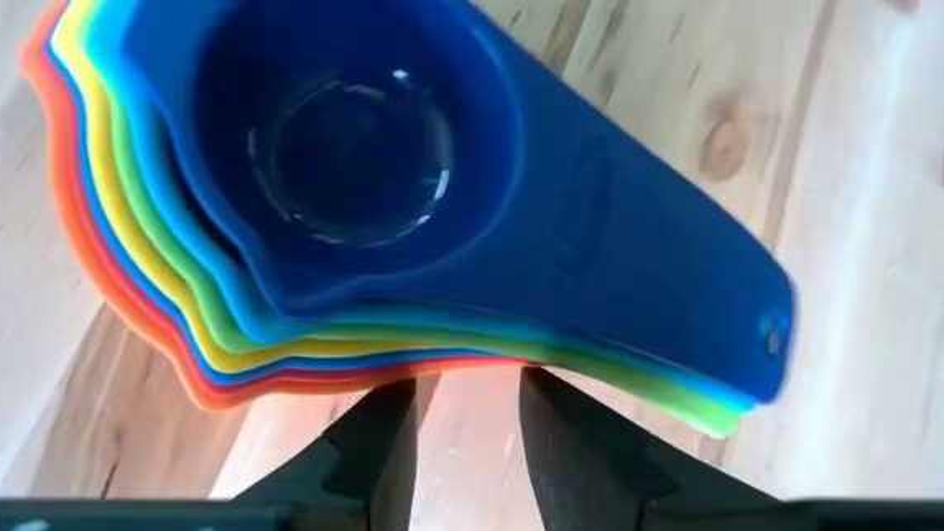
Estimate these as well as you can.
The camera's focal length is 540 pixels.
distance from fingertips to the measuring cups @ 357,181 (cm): 5.2
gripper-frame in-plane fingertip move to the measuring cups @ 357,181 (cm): left by 2.5, then up by 4.0
